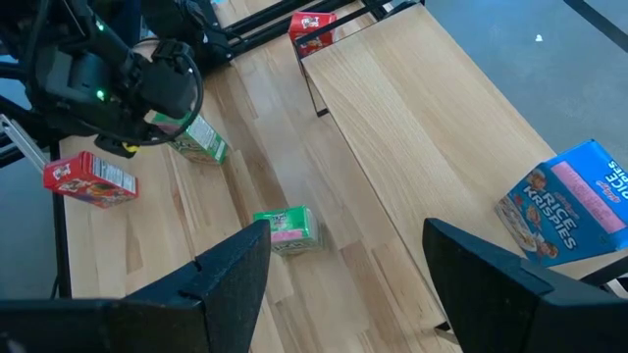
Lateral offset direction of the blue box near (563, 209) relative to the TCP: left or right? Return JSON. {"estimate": "right"}
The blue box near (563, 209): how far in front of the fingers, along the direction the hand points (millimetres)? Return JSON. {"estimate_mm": 110}
